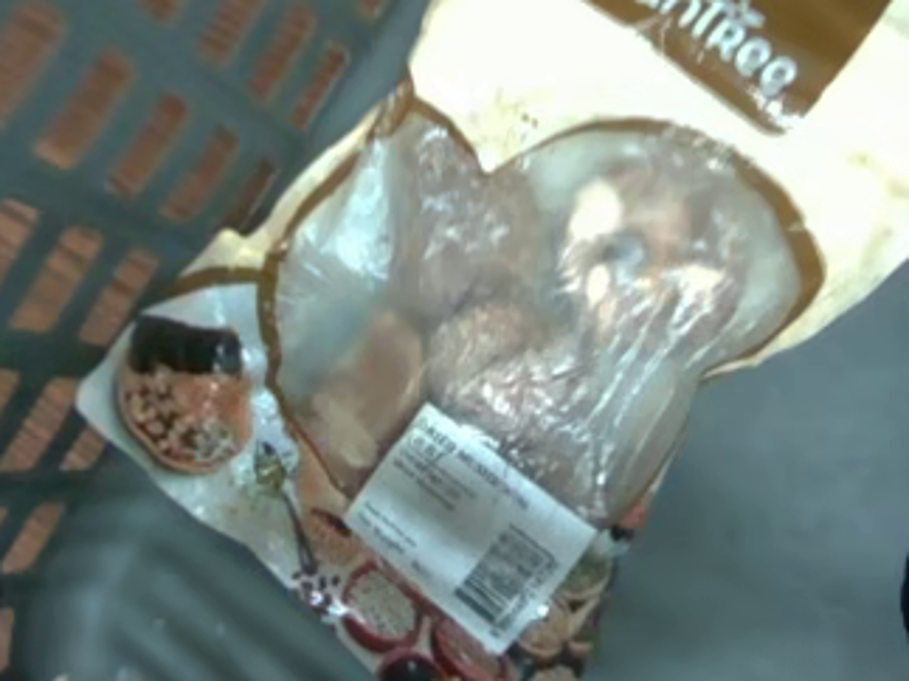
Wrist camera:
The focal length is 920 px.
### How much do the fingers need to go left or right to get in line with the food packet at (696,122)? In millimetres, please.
Right by 68 millimetres

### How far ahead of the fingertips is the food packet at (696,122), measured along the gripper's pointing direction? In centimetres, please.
14.2 centimetres

